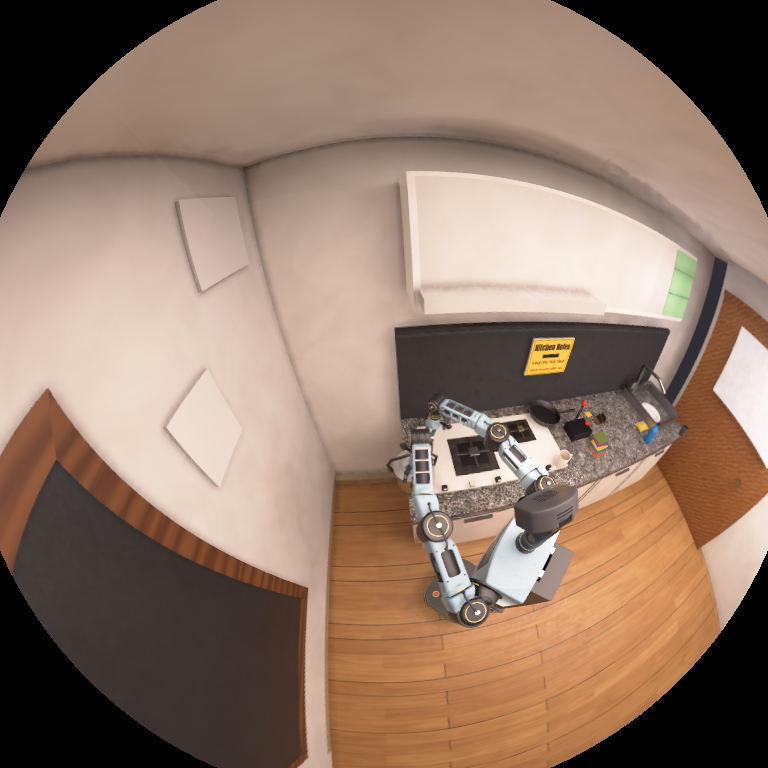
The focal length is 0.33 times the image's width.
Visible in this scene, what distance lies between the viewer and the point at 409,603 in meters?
1.407

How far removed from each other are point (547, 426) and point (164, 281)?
6.997 ft

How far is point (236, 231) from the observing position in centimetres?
82.5

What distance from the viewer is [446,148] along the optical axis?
2.606 feet

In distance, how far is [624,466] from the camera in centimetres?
115.4

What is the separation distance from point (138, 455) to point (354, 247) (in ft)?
3.968

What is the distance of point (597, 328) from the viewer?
51.34 inches

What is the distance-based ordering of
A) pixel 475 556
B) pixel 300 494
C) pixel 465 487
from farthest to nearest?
pixel 475 556 > pixel 300 494 > pixel 465 487

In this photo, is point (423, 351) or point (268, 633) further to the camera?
point (423, 351)

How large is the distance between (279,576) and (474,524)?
1188 millimetres

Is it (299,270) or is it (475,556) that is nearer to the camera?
(299,270)

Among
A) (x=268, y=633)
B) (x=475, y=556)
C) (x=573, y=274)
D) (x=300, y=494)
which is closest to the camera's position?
(x=268, y=633)

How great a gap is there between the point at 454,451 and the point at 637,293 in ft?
5.198

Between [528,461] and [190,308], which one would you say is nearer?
[190,308]

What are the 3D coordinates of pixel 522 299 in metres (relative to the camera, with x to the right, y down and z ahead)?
(0.550, -0.335, 0.860)

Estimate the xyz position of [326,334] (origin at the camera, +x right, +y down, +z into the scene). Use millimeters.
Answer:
(-334, -288, 1421)

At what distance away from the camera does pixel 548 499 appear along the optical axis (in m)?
0.430

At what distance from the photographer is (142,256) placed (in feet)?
1.270

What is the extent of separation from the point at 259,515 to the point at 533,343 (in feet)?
5.711

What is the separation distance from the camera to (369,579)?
1592 millimetres

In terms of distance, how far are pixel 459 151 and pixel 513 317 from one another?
3.296 feet

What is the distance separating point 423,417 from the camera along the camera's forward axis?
174.8cm

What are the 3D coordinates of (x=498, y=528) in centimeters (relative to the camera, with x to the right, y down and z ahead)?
(84.4, 106.5, 151.6)
